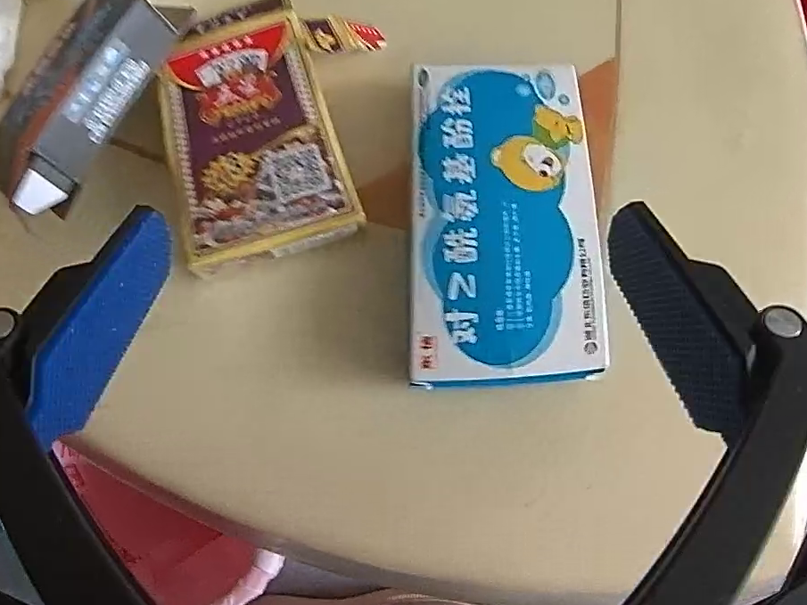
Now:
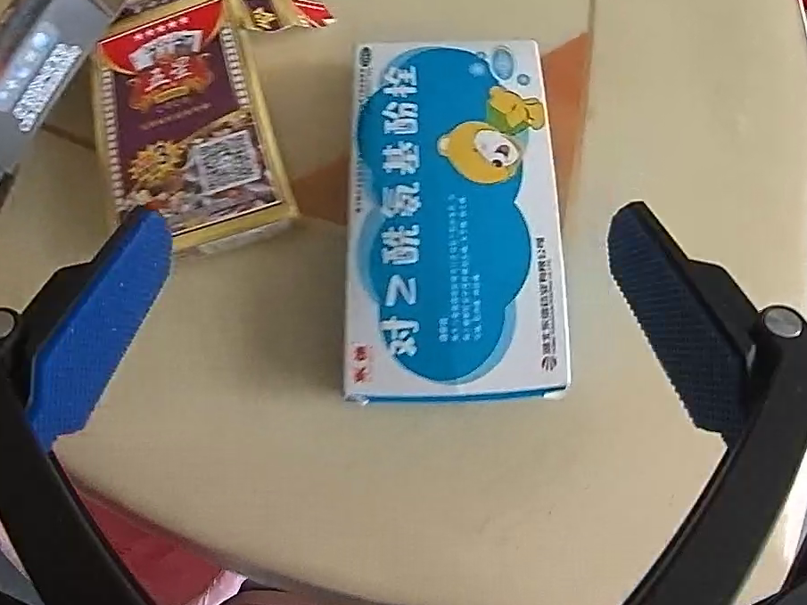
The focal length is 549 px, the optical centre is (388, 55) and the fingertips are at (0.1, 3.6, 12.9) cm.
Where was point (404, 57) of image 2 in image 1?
[458, 78]
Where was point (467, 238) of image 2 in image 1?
[519, 239]
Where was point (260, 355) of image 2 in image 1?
[332, 348]
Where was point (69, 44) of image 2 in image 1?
[138, 60]
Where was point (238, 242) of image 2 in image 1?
[308, 246]
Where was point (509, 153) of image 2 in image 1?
[553, 165]
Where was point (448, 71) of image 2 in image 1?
[497, 91]
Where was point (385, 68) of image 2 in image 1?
[441, 88]
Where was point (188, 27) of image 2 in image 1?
[253, 46]
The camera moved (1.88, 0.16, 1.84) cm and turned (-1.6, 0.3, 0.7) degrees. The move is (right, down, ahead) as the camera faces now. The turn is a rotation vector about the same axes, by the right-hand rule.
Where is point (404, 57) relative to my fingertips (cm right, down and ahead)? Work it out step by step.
In image 1: (458, 78)
Lens distortion: small
Corrected for the turn = (458, 78) rotated by (1.6, -0.3, -0.7) degrees = (455, 62)
Parallax in x = 455 - 404 = 51 px
Pixels from centre = 455 - 388 = 67 px
Depth = (focal length * move right - pixels from centre * move ahead) / parallax = (549 * 1.88 - 67 * 1.84) / 51 = (1032.12 - 123.28) / 51 = 908.84 / 51 = 17.8 cm
Right of the camera = (x - centre x) * depth / focal length = (404 - 388) * 17.8 / 549 = 0.5 cm
Down from the camera = (y - centre y) * depth / focal length = (57 - 55) * 17.8 / 549 = 0.1 cm
From the fingertips = (right, down, depth) - fingertips = (0.5, 0.1, 17.8) - (0.1, 3.6, 12.9) = (0.4, -3.5, 4.9) cm
Between the fingers? no
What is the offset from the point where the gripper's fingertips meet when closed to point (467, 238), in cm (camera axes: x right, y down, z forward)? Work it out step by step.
In image 1: (519, 239)
Lens distortion: too large to triangulate
Depth by eye: about 14.1 cm
Right of the camera: about 2.1 cm
Down from the camera: about 4.9 cm
From the fingertips = (right, down, depth) - fingertips = (2.1, 4.9, 14.1) - (0.1, 3.6, 12.9) = (2.0, 1.3, 1.2) cm
Between the fingers? maybe
